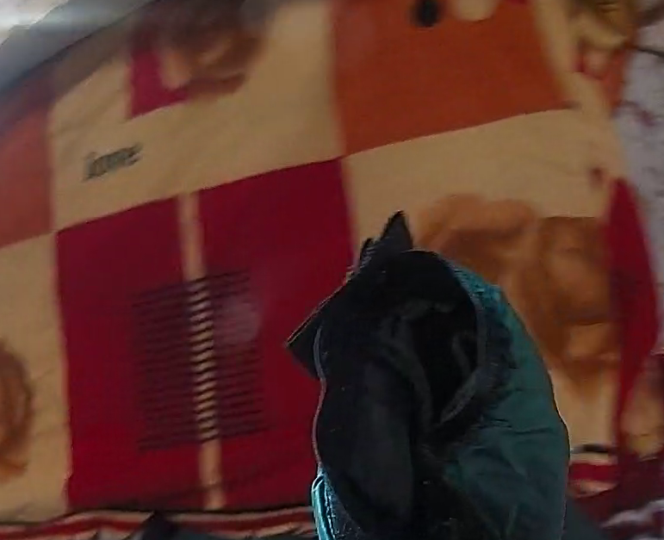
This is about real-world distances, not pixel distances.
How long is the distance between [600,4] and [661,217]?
20.2cm

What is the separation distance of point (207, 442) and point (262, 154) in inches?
9.12

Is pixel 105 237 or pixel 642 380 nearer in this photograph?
pixel 642 380

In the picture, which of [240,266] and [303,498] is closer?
[303,498]

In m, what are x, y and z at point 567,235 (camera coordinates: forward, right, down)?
(0.368, 0.171, -0.033)

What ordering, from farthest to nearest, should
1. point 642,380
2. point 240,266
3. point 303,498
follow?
point 240,266 > point 303,498 > point 642,380

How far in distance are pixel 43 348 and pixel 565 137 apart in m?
0.467

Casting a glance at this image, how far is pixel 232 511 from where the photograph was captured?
1.260 feet

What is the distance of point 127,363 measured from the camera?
41.7 centimetres

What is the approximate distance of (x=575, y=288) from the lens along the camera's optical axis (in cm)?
36.1

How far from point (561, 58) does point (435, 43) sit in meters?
0.100

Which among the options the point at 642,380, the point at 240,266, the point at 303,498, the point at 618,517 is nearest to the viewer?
the point at 618,517

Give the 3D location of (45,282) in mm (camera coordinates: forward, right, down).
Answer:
(432, -257, -5)

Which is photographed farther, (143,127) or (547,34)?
(143,127)

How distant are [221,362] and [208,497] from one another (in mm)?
108

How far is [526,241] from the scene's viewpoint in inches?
14.80

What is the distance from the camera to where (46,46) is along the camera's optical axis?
430mm

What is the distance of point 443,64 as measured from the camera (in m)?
0.402

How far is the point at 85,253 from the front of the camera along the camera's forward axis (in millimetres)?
431

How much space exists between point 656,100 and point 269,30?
342mm

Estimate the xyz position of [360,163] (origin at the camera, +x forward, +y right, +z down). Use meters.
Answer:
(0.416, 0.021, -0.086)

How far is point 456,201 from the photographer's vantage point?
0.395m

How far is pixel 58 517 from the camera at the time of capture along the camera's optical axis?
1.282 feet
